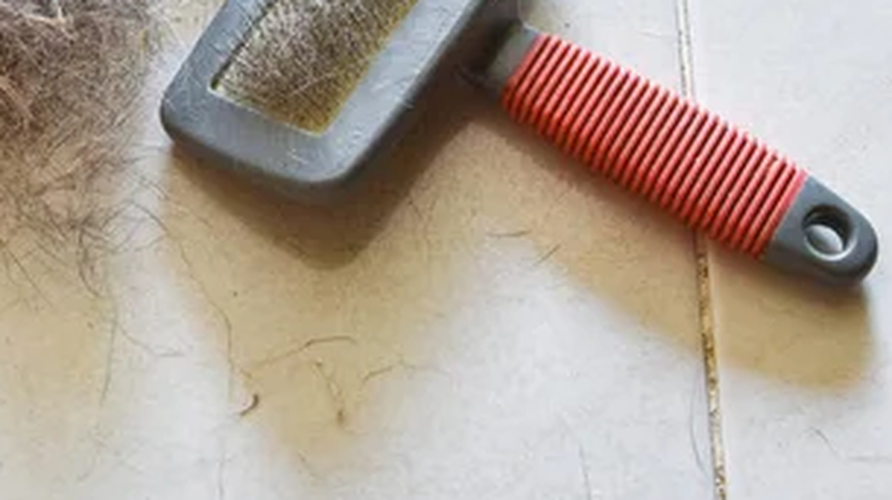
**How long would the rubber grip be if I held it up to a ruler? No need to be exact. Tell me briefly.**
Physically, the rubber grip is about 0.10 m in length.

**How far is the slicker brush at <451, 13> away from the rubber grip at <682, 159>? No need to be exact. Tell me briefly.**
Between the slicker brush at <451, 13> and the rubber grip at <682, 159>, the distance is 0.06 m.

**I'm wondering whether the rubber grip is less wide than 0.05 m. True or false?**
True.

